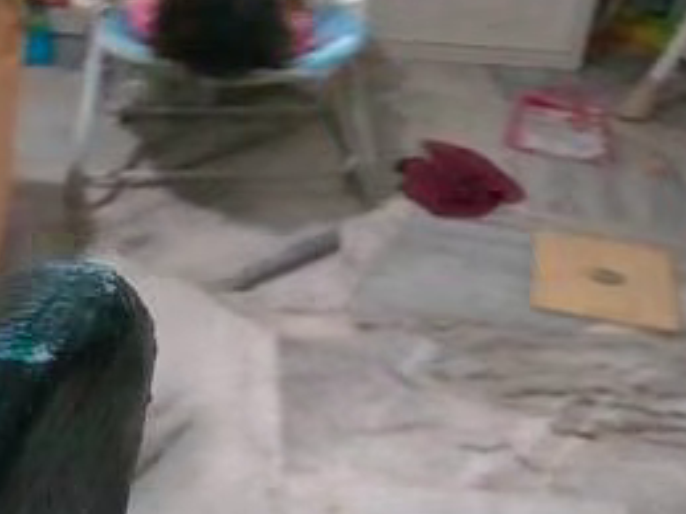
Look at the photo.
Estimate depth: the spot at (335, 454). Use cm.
119.5 centimeters
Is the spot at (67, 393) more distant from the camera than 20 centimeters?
no
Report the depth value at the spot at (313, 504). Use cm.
113.3 centimeters
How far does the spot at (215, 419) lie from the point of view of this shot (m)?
1.224 meters
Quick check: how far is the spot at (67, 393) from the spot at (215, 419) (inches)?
45.7 inches
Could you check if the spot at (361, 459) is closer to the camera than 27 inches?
no
